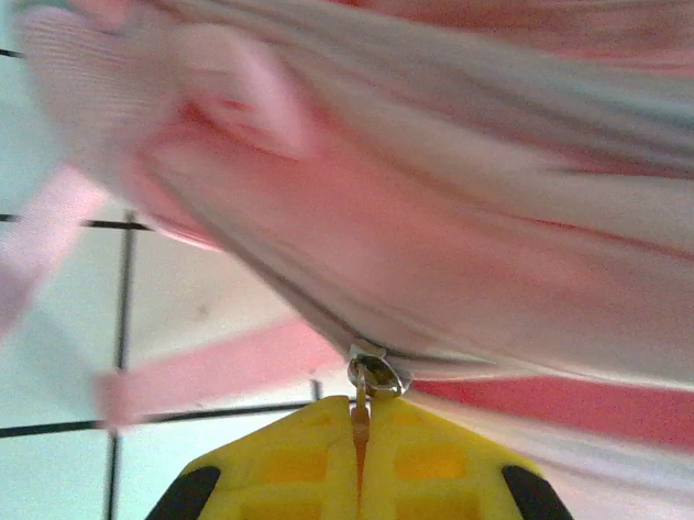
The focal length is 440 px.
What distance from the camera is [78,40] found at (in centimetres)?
23.6

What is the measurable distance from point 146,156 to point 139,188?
0.64 inches

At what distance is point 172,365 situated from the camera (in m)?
0.218

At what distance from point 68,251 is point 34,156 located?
2.18 inches

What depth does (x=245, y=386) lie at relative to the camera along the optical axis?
0.227 metres

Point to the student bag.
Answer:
(456,238)

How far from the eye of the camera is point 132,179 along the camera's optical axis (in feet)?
0.690

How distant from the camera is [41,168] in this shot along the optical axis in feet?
0.735

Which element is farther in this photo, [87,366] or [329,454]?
[87,366]

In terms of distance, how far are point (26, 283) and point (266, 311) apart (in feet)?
0.383

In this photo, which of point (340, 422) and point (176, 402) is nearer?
point (340, 422)

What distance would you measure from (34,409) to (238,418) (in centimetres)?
9.0

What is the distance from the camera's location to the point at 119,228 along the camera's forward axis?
0.231 meters

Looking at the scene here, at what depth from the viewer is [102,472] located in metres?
0.191

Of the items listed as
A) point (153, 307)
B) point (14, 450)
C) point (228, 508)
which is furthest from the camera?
point (153, 307)

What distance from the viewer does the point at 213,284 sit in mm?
240

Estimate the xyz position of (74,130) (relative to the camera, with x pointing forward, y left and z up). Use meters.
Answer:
(0.229, 0.145, 0.069)

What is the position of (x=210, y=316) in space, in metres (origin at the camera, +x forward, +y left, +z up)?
(0.234, 0.074, -0.030)
